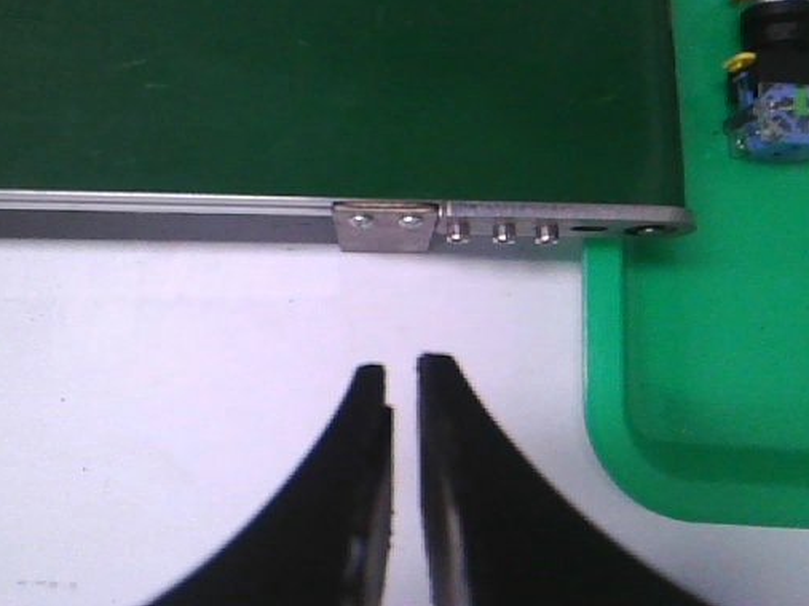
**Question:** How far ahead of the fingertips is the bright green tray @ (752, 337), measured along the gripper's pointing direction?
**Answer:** 16.2cm

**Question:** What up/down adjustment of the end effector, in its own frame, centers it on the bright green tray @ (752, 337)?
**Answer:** down by 8.0cm

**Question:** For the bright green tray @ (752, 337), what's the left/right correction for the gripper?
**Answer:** right by 13.2cm

